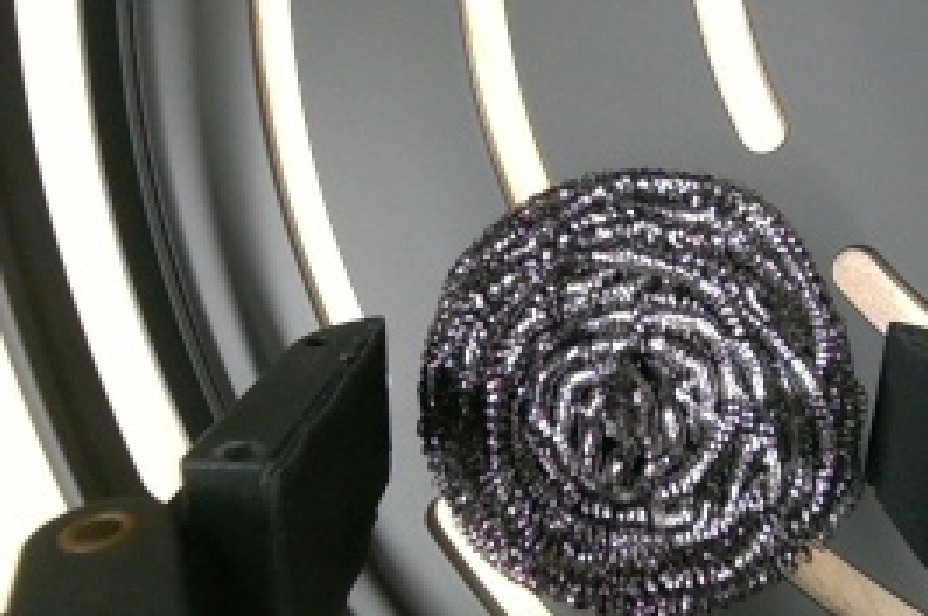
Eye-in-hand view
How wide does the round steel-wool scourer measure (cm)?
roughly 4.9 cm
